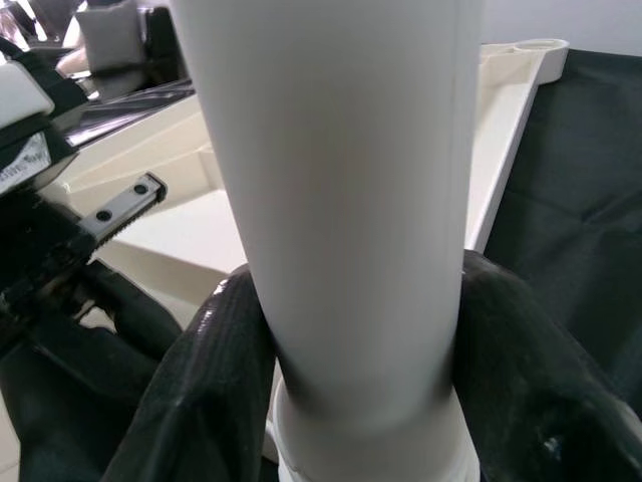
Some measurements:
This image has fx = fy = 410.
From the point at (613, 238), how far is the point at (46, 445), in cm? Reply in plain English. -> The vector from the point at (613, 238) to the point at (46, 445) has a length of 27.7 centimetres.
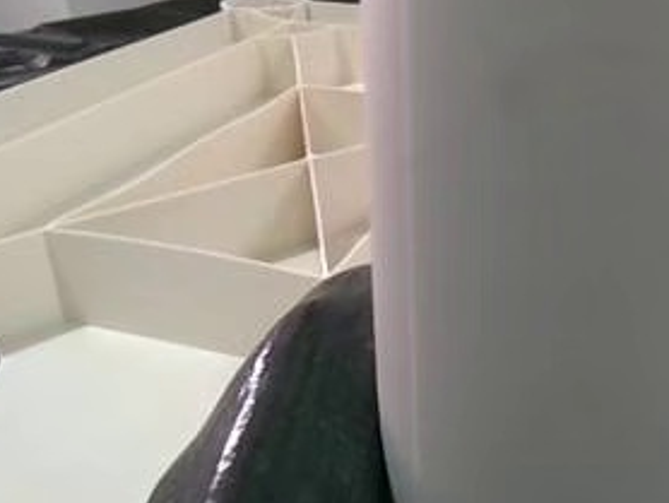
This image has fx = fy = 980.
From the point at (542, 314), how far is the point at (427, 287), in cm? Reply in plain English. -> The vector from the point at (542, 314) to the point at (427, 287) has a length of 0.7 centimetres.
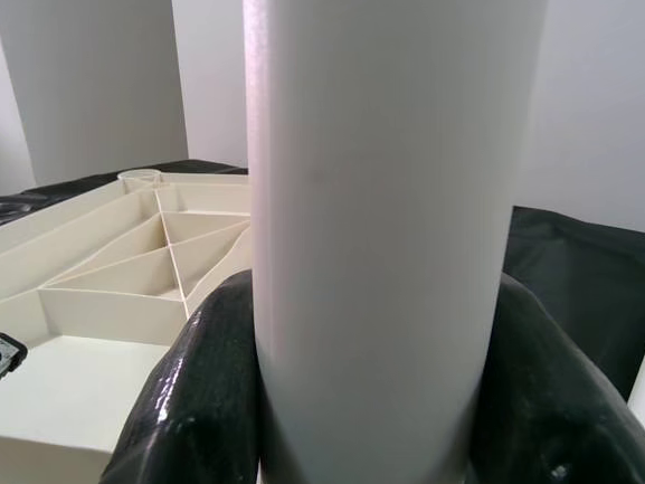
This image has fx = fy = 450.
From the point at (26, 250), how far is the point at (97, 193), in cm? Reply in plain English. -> The vector from the point at (26, 250) to the point at (97, 193) has a length of 13.3 centimetres.
